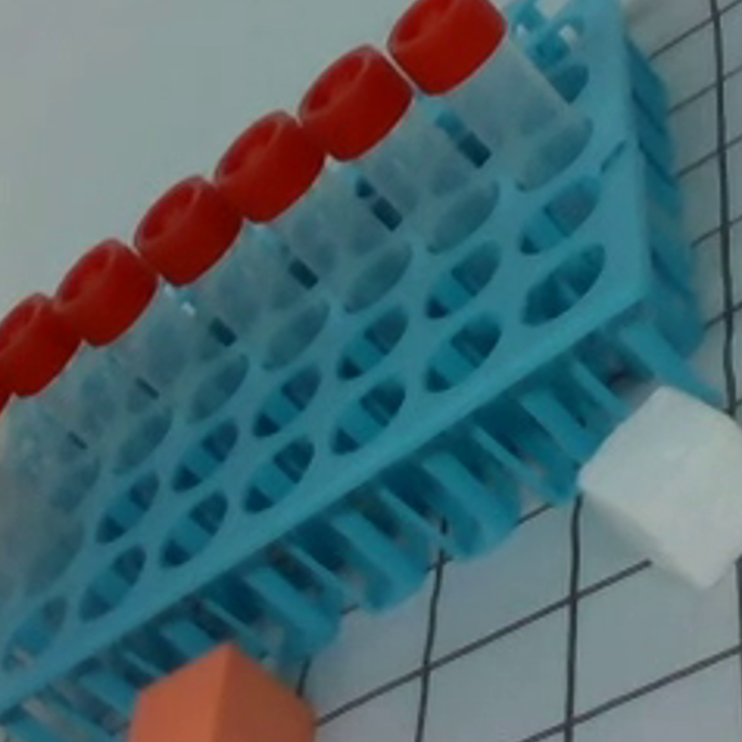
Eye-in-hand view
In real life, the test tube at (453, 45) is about 0.057 meters long.
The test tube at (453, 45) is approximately 0.022 meters in width.
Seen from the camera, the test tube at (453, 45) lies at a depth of 0.460 meters.
